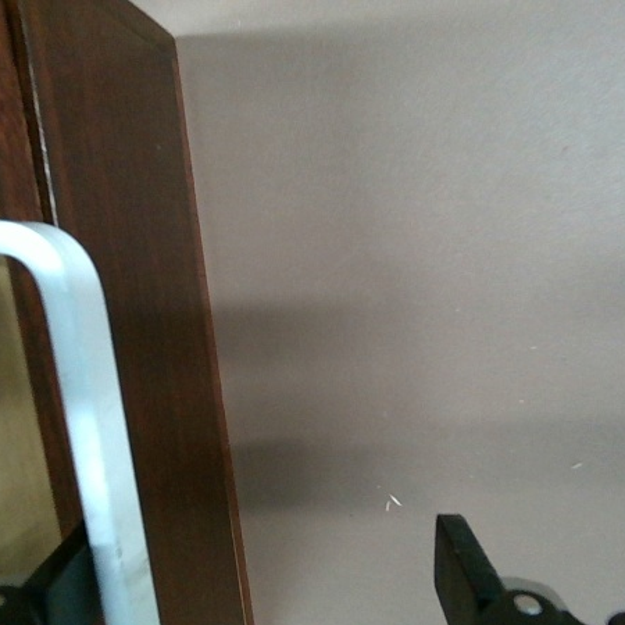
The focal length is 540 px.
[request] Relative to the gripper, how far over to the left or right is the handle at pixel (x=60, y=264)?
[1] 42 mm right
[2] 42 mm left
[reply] 2
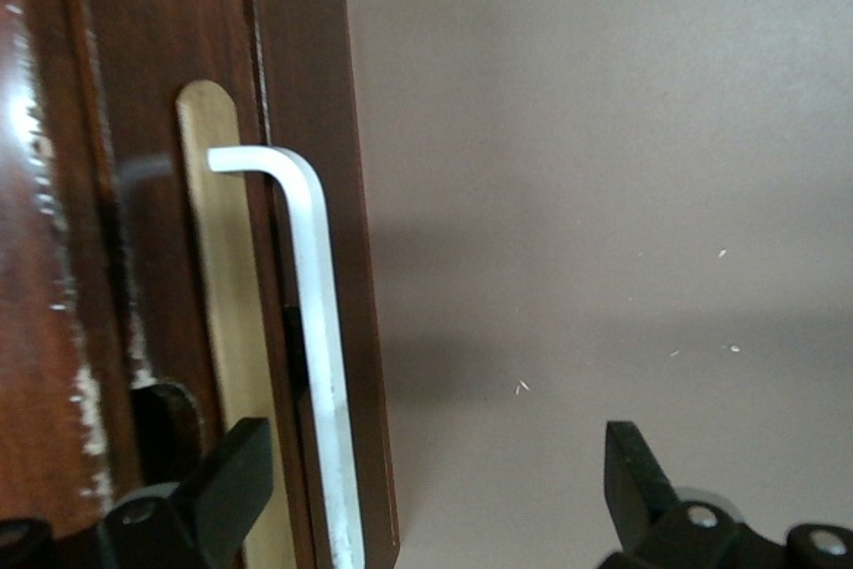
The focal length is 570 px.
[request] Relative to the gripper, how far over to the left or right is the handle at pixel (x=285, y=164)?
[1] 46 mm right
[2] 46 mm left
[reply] 2
